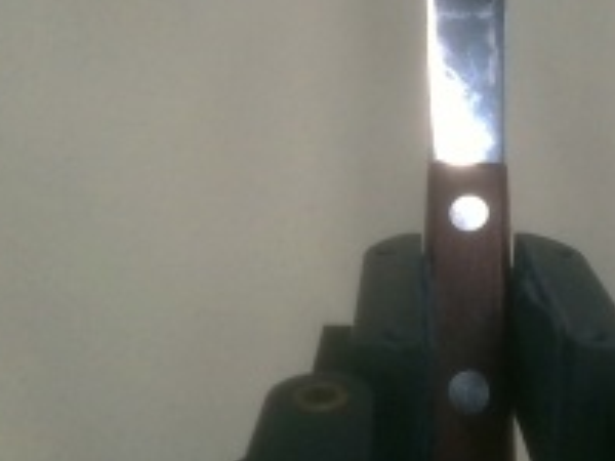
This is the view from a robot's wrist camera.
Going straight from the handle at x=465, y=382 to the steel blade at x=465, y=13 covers 5 centimeters.
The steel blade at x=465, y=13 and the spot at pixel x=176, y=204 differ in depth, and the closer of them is the steel blade at x=465, y=13.
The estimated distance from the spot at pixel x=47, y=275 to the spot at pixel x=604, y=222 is 13 centimeters.
